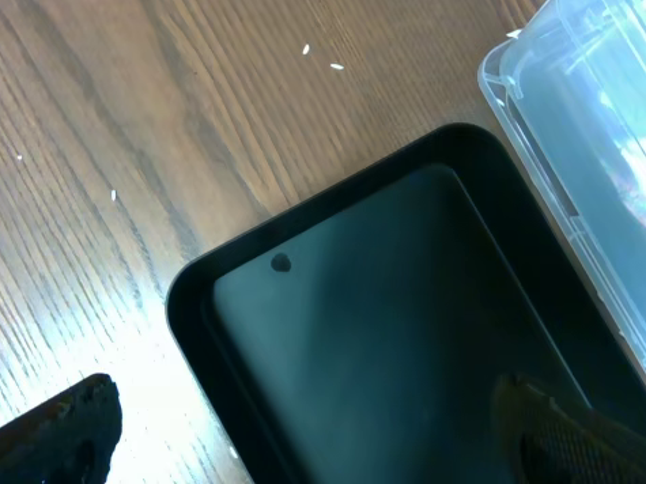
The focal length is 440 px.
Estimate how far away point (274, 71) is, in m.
0.26
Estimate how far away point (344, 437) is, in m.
0.24
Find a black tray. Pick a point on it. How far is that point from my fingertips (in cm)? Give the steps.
Where the fingertips would meet: pixel (298, 396), depth ≈ 9.5 cm
Black tray: pixel (352, 320), depth ≈ 24.9 cm
Ahead = object depth - fingertip depth = 24.9 - 9.5 = 15.4 cm
Right of the fingertips ≈ 2.9 cm
Down from the fingertips ≈ 1.1 cm
Total distance = √(ahead² + right² + down²) = √(15.4² + 2.9² + 1.1²) = 15.7 cm
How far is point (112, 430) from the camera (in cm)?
9.5
